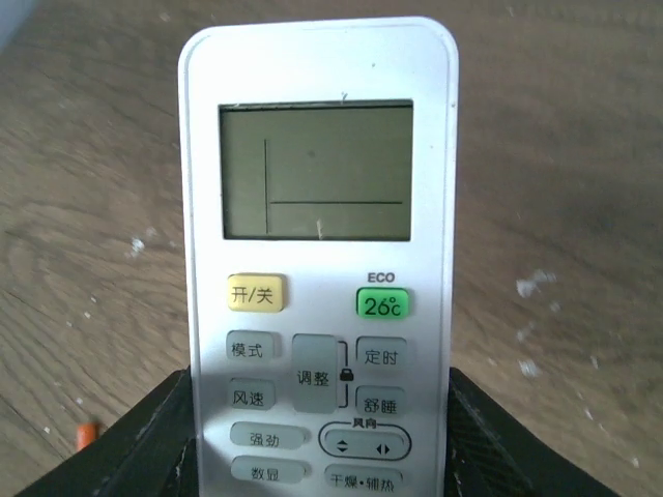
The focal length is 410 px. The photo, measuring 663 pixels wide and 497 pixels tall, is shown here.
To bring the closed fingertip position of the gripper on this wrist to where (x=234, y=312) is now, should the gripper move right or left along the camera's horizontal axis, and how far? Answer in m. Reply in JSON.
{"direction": "left", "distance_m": 0.021}

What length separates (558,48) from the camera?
26.9cm

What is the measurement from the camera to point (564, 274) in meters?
0.221

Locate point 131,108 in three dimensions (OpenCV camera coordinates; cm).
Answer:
(-18.4, -13.0, 37.1)

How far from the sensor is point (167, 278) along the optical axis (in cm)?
29.5

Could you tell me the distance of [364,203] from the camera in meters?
0.078

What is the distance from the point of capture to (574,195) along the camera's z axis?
0.767 feet

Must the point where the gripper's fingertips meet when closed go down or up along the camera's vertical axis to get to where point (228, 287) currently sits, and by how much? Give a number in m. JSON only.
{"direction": "up", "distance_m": 0.027}

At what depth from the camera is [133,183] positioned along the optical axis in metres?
0.337

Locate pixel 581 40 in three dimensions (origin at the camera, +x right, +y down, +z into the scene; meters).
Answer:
(0.168, -0.138, 0.266)

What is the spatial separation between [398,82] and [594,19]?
0.283m

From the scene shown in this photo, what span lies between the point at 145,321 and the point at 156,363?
0.108 ft

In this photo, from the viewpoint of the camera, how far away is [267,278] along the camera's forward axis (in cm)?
8.0

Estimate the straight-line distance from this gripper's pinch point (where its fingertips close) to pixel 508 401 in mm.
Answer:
152

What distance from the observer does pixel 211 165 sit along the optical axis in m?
0.081

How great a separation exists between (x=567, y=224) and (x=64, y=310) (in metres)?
0.358

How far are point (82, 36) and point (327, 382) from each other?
51.2 centimetres

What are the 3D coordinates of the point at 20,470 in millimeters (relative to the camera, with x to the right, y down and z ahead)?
(-212, 152, 275)

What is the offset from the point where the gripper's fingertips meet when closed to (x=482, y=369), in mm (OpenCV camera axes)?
(81, 31, 122)

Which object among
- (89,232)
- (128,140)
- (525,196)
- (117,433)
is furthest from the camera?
(128,140)

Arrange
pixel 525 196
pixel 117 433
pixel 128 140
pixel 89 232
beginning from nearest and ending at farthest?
pixel 117 433 < pixel 525 196 < pixel 89 232 < pixel 128 140

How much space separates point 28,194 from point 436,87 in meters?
0.422

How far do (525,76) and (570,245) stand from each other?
0.122 meters

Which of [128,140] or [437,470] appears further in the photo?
[128,140]

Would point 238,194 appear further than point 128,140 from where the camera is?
No

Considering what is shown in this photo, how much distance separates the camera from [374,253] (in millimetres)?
78

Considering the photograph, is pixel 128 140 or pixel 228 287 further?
pixel 128 140
